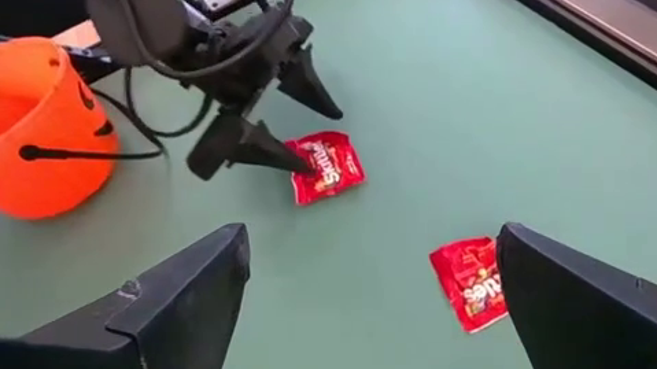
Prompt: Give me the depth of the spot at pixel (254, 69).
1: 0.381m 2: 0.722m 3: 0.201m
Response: 1

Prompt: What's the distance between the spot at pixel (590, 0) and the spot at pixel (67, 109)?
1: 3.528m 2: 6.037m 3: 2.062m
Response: 3

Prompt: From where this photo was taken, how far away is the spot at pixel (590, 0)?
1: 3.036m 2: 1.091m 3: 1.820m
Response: 3

